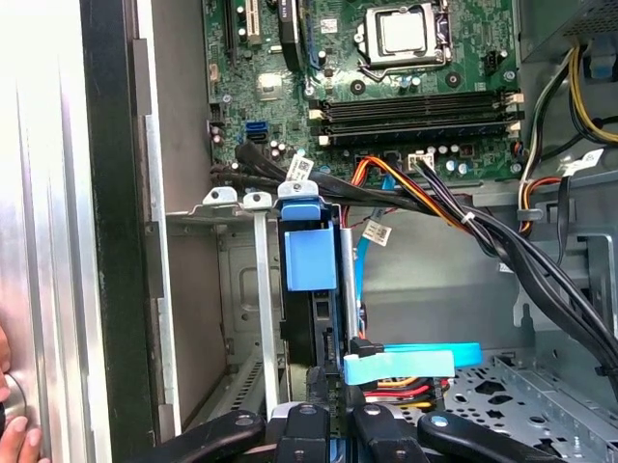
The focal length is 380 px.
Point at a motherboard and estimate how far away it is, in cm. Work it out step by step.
Position in the image: (335, 82)
Endpoints: (208, 90), (518, 90)
Apparent size = 518 − 208 = 310 px
Real size ≈ 24.2 cm
Distance from the camera = focal length × real size ÷ apparent size = 380 × 24.2 ÷ 310 = 29.7 cm
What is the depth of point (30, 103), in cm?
33.4
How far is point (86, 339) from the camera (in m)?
0.337
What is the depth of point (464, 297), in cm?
31.9
